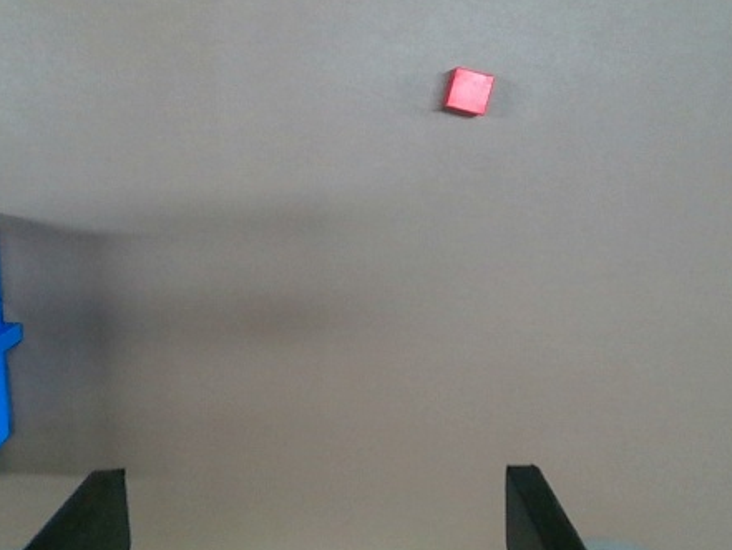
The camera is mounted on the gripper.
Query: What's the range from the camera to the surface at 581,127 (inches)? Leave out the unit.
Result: 23.5
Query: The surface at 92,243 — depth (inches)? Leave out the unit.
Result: 24.7
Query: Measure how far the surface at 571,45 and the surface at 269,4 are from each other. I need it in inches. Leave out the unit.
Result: 11.0
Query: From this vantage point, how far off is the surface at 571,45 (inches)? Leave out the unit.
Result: 22.8
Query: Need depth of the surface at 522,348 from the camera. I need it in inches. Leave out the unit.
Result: 25.6
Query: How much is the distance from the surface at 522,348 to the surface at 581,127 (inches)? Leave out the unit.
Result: 8.8
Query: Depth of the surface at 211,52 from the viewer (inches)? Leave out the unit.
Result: 22.9
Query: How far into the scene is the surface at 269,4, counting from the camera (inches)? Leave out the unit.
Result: 22.5
